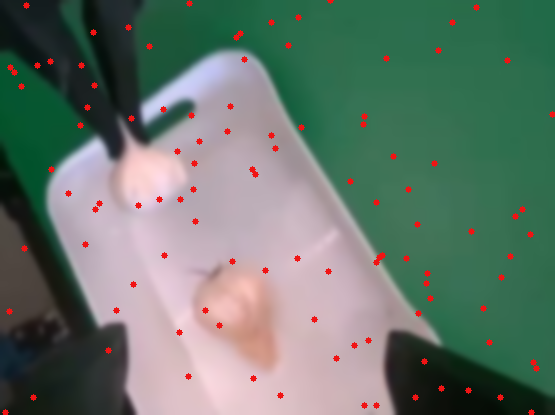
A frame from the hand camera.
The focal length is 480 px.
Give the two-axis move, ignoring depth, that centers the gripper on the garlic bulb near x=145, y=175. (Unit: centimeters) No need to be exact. left 4; up 2
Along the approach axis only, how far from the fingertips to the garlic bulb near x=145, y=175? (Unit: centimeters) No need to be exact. 10
